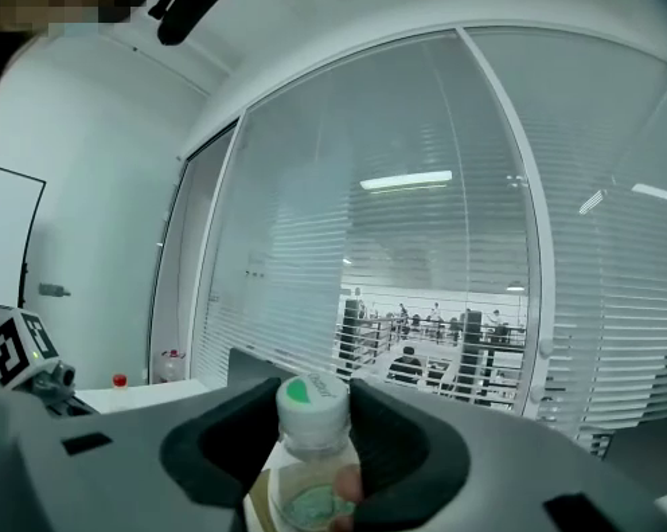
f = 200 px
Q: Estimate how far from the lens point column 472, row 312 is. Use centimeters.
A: 41.0 cm
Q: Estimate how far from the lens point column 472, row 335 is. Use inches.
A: 15.7 in
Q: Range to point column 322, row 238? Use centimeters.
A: 64.2 cm
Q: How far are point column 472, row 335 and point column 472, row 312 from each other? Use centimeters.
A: 5.1 cm
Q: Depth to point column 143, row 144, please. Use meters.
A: 1.157 m
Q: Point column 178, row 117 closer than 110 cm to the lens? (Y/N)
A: N
